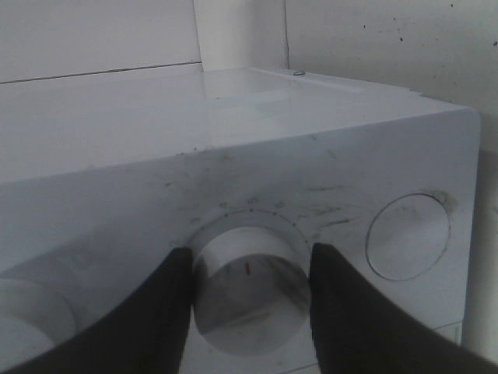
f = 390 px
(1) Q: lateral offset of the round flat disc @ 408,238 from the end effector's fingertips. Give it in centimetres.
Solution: right 6.0
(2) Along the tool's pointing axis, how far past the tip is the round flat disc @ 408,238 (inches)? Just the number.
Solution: 1.0
